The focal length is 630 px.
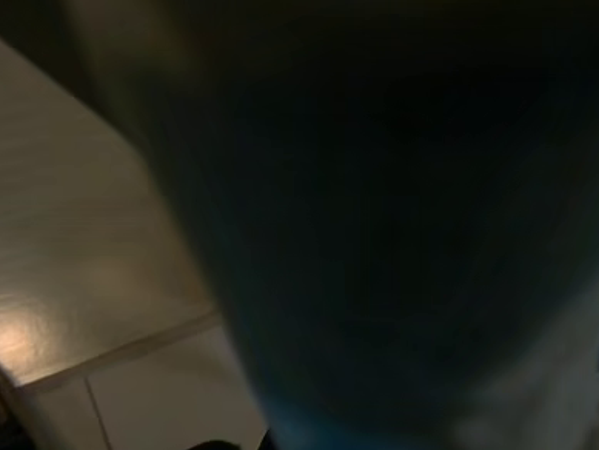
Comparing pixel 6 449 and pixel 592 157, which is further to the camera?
pixel 6 449

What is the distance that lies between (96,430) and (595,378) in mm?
782

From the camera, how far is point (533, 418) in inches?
2.38

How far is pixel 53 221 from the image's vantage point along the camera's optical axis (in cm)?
92.0

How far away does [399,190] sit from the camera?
0.160 ft

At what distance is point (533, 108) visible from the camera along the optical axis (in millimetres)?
46

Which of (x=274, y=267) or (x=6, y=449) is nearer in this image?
(x=274, y=267)

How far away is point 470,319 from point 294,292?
16 millimetres

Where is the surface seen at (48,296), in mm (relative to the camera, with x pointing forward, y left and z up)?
(856, 336, -97)

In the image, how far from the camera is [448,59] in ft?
0.146

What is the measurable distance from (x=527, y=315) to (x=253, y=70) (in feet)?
0.104

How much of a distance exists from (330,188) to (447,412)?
0.086 feet

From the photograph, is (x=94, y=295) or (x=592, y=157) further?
(x=94, y=295)

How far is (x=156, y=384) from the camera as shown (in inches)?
31.57

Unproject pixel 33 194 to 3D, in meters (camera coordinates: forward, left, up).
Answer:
(0.940, 0.386, 0.043)

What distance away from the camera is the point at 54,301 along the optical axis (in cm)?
85.4

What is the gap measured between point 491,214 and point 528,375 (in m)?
0.019

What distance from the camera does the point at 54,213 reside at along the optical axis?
0.927 m

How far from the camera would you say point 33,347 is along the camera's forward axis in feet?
2.662

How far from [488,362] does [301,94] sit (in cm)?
3.0

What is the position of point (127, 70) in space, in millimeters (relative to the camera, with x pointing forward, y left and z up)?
(61, 16, 15)
